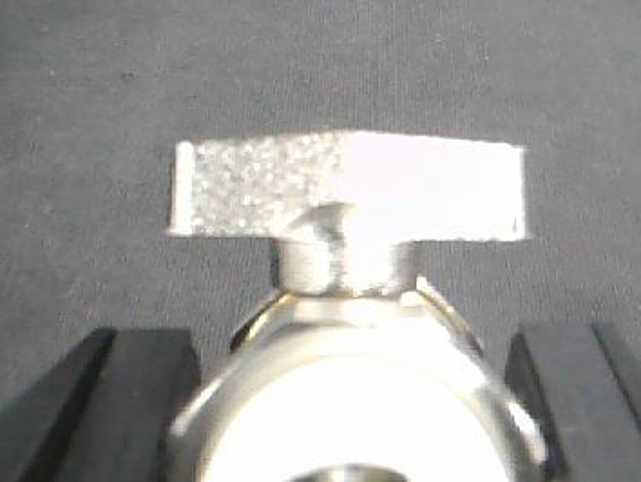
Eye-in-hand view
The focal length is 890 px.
Query: camera to the silvery metal valve seen at (350, 278) distance pls
A. 7 centimeters
B. 11 centimeters
Result: B.
Query: Of the spot at pixel (489, 218) and the spot at pixel (67, 345), which has the smaller depth?
A. the spot at pixel (489, 218)
B. the spot at pixel (67, 345)
Result: A.
Query: How much is the distance from the spot at pixel (234, 477) to the silvery metal valve seen at (350, 278)?
A. 5 centimeters
B. 9 centimeters
C. 3 centimeters
D. 16 centimeters
Result: C.
Query: How far is the spot at pixel (138, 24) from where the picture was taken?
A. 118 centimeters
B. 57 centimeters
Result: B.
Query: The spot at pixel (234, 477) is how far from the camera?
A. 31 centimeters
B. 21 centimeters
C. 9 centimeters
D. 14 centimeters
Result: C.
Query: the spot at pixel (370, 116) further than 41 centimeters from cam
A. Yes
B. No
Result: A.
